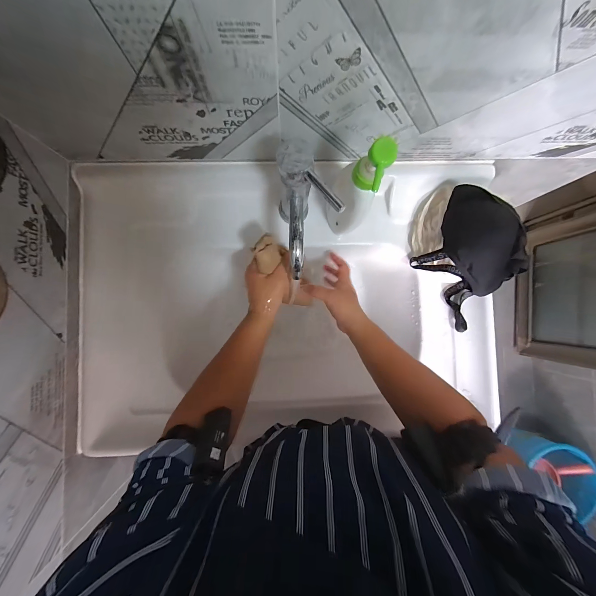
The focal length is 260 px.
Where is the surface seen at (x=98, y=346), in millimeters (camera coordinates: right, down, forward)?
(-336, 81, 435)

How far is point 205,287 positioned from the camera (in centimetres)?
51.4

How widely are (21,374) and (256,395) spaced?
36.3cm

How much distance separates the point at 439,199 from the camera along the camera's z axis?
467mm

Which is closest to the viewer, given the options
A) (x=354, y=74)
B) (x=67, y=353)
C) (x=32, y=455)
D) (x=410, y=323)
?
(x=354, y=74)

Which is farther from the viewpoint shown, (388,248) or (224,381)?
(388,248)

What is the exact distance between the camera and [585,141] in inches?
15.99

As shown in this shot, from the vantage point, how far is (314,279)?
0.564 metres

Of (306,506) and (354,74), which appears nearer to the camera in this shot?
(354,74)

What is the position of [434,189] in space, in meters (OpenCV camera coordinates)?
(0.247, -0.196, 0.469)

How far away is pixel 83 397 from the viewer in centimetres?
42.6

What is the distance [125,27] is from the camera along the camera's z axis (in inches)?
8.87

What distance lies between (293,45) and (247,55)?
4.6 centimetres

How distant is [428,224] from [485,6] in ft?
0.955

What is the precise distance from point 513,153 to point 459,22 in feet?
0.986

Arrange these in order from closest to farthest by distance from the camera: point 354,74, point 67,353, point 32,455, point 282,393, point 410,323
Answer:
point 354,74, point 32,455, point 67,353, point 410,323, point 282,393

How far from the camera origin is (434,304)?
490 millimetres

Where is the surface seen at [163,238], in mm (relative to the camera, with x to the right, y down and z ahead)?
(-246, -109, 473)

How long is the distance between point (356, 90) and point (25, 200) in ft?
1.462

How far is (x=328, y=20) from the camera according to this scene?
0.733ft

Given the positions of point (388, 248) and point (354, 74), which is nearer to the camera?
point (354, 74)

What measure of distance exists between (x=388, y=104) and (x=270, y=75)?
0.147 m

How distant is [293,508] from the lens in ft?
1.161
